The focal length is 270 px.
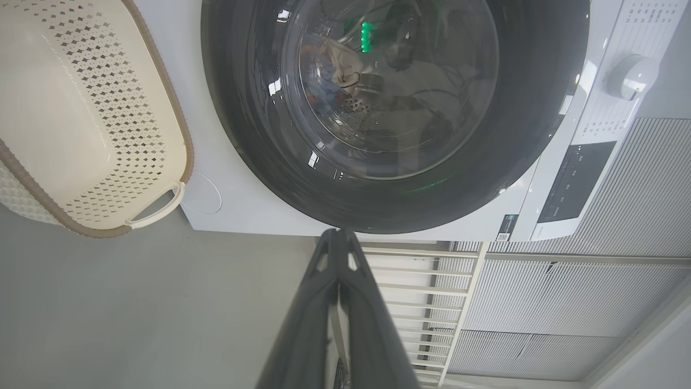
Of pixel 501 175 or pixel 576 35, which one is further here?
pixel 501 175

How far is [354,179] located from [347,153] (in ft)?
0.167

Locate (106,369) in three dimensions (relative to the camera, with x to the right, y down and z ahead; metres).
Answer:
(-0.383, 0.292, 0.393)

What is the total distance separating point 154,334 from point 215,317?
0.204m

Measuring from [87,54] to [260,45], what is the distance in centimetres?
25.9

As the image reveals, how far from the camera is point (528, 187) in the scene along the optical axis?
404 mm

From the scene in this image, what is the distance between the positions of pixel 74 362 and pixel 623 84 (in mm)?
831

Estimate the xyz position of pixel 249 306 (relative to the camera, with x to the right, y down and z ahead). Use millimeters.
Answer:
(-319, 396, 864)

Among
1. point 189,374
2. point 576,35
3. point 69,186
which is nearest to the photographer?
point 576,35

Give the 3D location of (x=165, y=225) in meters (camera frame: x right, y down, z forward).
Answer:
(-0.368, 0.079, 0.529)

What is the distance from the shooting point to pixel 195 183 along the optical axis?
50.4cm

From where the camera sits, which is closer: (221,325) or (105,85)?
(105,85)

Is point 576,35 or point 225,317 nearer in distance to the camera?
point 576,35

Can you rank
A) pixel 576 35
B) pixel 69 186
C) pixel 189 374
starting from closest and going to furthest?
pixel 576 35, pixel 69 186, pixel 189 374

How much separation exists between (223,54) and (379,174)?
0.283m

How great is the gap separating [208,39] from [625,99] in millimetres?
537

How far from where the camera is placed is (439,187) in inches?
16.01

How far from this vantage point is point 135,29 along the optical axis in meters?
0.338

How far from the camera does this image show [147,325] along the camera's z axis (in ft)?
1.566

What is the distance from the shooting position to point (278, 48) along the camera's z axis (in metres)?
0.359

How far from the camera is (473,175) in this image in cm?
38.6

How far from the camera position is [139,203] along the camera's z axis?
36.1 cm

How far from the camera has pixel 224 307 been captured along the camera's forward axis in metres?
0.725
